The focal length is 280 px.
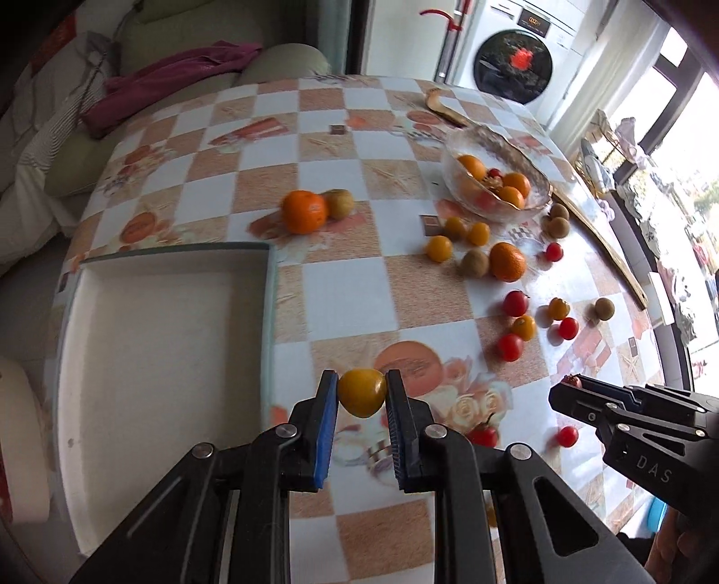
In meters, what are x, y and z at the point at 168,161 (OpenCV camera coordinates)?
(-0.246, -0.186, 0.253)

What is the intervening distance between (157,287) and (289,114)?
0.276m

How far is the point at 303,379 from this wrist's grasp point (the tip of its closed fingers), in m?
0.068

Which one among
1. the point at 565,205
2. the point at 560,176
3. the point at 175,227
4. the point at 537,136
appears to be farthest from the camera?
the point at 537,136

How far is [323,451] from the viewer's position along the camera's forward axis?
0.069m

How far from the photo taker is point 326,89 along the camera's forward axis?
0.322 m

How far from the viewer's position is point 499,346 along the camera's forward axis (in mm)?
196

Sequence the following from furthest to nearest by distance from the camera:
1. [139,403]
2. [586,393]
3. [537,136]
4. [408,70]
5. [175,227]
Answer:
[408,70] → [537,136] → [175,227] → [139,403] → [586,393]

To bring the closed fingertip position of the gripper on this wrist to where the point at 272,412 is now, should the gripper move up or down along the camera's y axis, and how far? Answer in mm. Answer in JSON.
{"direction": "down", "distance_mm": 37}

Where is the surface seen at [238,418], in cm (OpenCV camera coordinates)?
(-8.3, 7.6, 16.3)

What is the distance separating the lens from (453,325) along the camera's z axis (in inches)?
8.23

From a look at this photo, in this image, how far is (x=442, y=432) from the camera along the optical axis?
0.232ft

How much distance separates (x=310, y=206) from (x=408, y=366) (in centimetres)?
14.2

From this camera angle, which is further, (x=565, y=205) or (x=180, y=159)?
(x=565, y=205)

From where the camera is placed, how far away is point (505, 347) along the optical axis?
191 mm

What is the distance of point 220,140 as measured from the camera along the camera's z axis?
27.0 centimetres

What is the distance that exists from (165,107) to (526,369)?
63.5 centimetres

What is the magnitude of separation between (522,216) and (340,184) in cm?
17.9

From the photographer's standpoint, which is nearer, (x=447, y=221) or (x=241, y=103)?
(x=447, y=221)

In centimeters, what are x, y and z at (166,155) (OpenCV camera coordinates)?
(-25.8, -20.0, 25.7)

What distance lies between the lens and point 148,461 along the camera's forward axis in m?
0.137

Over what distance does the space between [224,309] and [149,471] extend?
5.72 inches

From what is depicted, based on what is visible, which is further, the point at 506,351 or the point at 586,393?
the point at 506,351

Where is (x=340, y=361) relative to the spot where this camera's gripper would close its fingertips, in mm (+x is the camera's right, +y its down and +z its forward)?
(-15, 3, 60)

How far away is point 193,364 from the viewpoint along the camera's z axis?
17.2 centimetres

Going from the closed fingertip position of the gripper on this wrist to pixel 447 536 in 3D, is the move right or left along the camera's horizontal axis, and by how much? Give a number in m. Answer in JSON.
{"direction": "right", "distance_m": 0.016}

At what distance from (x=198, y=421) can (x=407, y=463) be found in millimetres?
162
